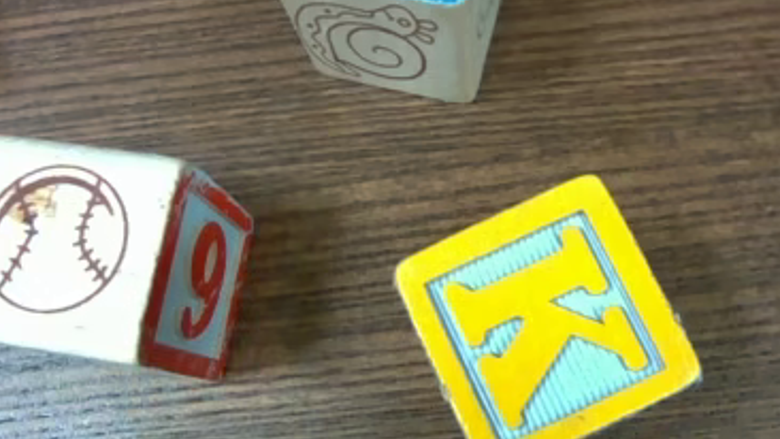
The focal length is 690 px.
The distance between the lens and the yellow-faced cube at [553, 335] is 86 mm.
The true width of the yellow-faced cube at [553, 335] is 30 mm.
